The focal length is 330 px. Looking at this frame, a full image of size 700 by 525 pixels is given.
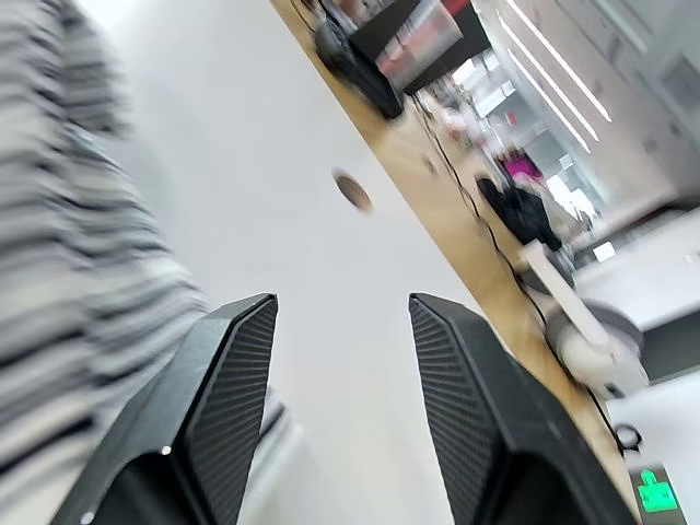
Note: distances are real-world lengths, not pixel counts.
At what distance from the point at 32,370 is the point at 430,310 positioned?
4.18 inches

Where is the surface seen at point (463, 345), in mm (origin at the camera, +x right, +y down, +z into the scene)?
(24, 13, 67)

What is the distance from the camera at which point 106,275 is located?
114 millimetres

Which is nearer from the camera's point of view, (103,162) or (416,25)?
(103,162)

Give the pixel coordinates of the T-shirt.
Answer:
[67,220]

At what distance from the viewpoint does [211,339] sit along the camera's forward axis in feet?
0.229

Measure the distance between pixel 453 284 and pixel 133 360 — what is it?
320mm

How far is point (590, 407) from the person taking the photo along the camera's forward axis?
0.506 metres

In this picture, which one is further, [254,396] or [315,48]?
[315,48]

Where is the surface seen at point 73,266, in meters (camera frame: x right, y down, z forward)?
(-0.088, -0.005, 0.108)

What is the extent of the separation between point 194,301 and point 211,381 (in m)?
0.082

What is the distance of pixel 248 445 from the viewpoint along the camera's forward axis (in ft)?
0.252

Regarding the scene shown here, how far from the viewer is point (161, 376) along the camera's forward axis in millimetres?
63

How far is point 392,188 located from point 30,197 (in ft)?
1.134

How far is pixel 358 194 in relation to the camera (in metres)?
0.320

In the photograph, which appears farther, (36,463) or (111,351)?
(111,351)

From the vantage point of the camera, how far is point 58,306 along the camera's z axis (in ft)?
0.323

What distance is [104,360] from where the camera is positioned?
10.1 centimetres
